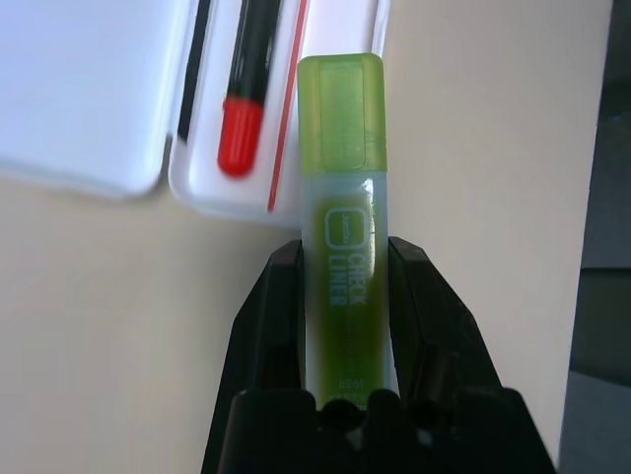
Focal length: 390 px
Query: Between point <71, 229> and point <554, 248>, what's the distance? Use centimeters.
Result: 22.7
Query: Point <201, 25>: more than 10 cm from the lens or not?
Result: yep
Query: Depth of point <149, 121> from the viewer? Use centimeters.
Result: 17.9
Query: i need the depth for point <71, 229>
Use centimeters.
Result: 19.3
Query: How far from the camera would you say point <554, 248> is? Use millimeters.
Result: 168
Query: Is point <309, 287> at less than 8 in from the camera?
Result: yep
